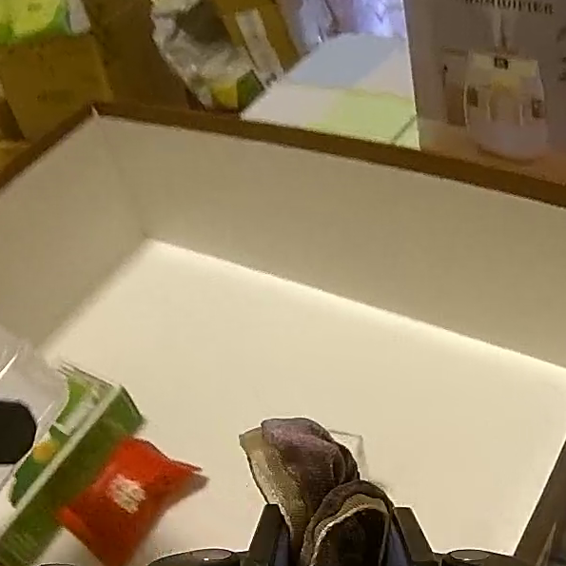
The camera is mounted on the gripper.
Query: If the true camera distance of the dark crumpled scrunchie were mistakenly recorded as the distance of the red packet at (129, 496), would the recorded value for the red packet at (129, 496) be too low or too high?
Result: too low
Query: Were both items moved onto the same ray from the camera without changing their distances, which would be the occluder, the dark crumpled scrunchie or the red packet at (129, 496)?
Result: the dark crumpled scrunchie
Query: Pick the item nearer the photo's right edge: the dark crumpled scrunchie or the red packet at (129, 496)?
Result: the dark crumpled scrunchie
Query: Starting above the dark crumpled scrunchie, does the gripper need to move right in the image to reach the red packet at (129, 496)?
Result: no
